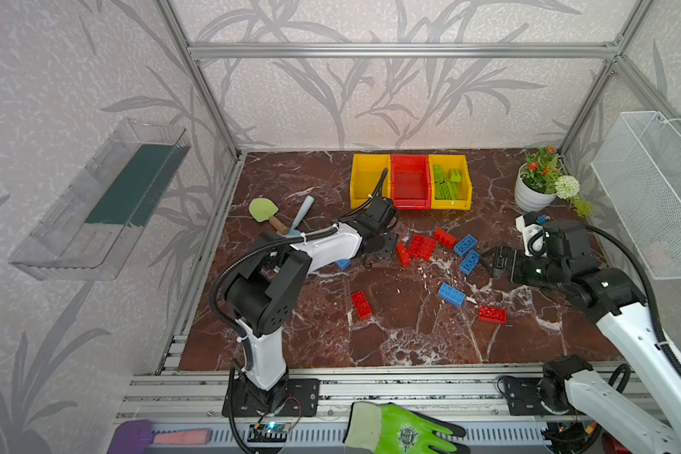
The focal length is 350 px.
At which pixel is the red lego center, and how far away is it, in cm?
(421, 247), 96.8 cm
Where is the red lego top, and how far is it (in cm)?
(442, 236), 98.6 cm
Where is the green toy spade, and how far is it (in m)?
(261, 209), 1.072 m
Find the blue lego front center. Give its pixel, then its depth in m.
(451, 294), 0.886 m
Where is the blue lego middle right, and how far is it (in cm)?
(468, 264), 93.4 cm
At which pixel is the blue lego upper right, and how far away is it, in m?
(461, 247), 0.966 m
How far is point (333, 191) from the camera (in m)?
1.122
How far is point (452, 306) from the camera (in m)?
0.881
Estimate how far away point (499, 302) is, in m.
0.889
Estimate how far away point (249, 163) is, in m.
1.201
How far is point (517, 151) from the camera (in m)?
1.253
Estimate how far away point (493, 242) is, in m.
0.993
